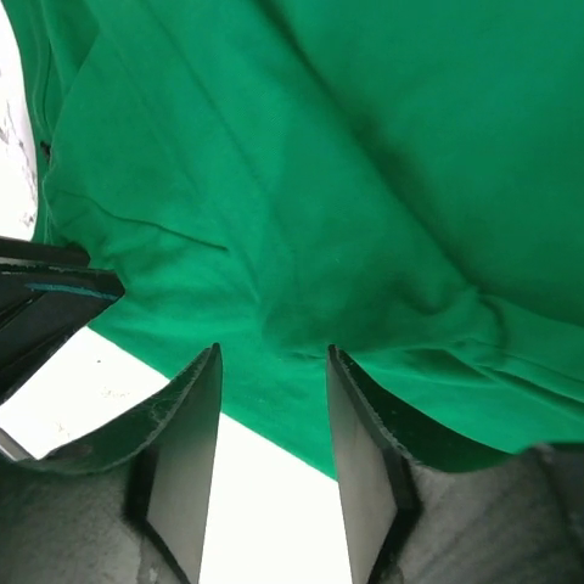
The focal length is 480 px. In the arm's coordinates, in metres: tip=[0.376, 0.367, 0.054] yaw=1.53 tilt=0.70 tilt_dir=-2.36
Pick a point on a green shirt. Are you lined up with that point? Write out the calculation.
Green shirt: at (378, 195)
Going straight down, the gripper lands at: (311, 326)
Error right in the image: about 0.019 m
Error up in the image: about 0.048 m
Image right, in the arm's axes = (cos(yaw), sin(yaw)) = (cos(1.53), sin(1.53)) = (0.041, 0.999)
Image up, in the arm's axes = (-sin(yaw), cos(yaw)) = (-0.999, 0.041)
Move = error right * image right + error up * image up = 0.019 * (0.041, 0.999) + 0.048 * (-0.999, 0.041) = (-0.047, 0.021) m
Goal = tip + move = (0.376, 0.367) + (-0.047, 0.021) = (0.329, 0.388) m
Length of the move = sqrt((-0.047)^2 + 0.021^2) = 0.051 m
Lined up (within 0.02 m)? 0.051 >= 0.02, so no
